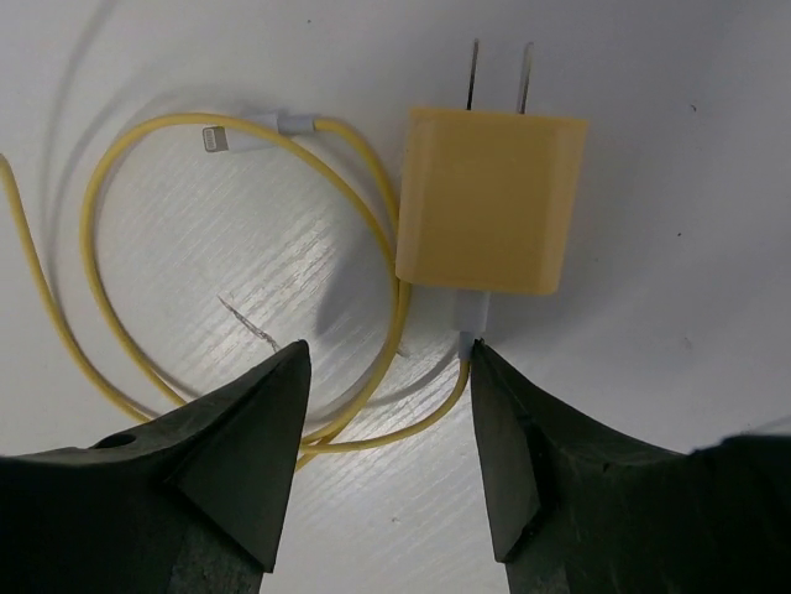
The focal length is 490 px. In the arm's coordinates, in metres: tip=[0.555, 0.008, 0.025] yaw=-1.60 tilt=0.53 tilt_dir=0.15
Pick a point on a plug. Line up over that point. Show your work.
Plug: at (490, 178)
Spot straight below the gripper: (390, 348)
Offset right in the picture ≈ 0.026 m
Offset up in the picture ≈ 0.055 m
Picture right, in the arm's axes = (cos(yaw), sin(yaw)) = (cos(-1.60), sin(-1.60)) = (-0.029, -1.000)
Picture up, in the arm's axes = (-sin(yaw), cos(yaw)) = (1.000, -0.029)
Move = offset right · picture right + offset up · picture up = 0.026 · (-0.029, -1.000) + 0.055 · (1.000, -0.029) = (0.054, -0.028) m
New position = tip + move = (0.555, 0.008) + (0.054, -0.028) = (0.609, -0.020) m
Distance to move = √(0.054² + (-0.028)²) = 0.061 m
Lined up to begin with (within 0.02 m)? 0.061 ≥ 0.02, so no
